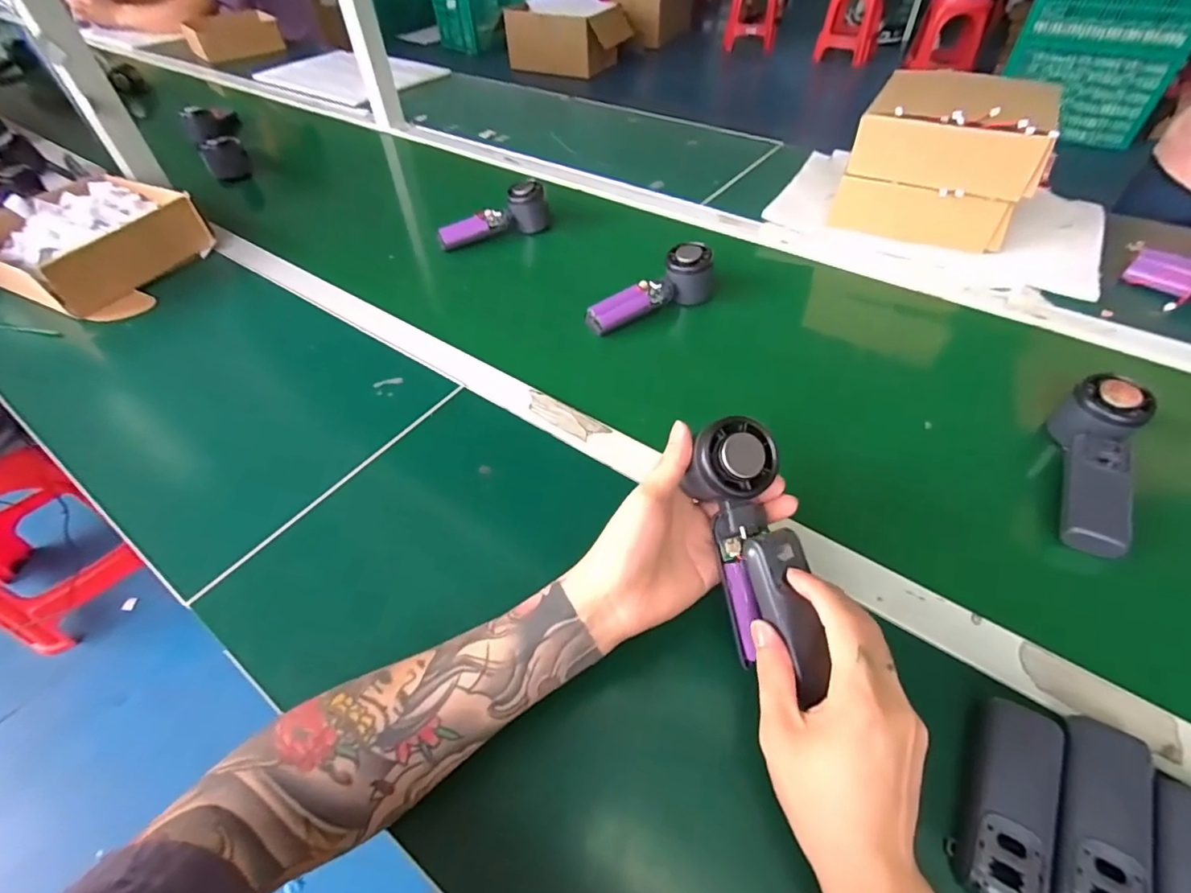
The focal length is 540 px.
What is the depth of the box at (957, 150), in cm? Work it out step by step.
Endpoints: (856, 132), (1049, 164)
Physical size ~ 24.4 cm
Size in pixels = sqrt((1049 - 856)**2 + (164 - 132)**2) = 196 px
Distance = focal length * physical size / size in pixels = 540 * 24.4 / 196 = 67.2 cm
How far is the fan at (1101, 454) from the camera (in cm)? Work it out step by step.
Endpoints: (1110, 373), (1077, 551)
Physical size ~ 14.9 cm
Size in pixels = sqrt((1110 - 1077)**2 + (551 - 373)**2) = 181 px
Distance = focal length * physical size / size in pixels = 540 * 14.9 / 181 = 44.5 cm
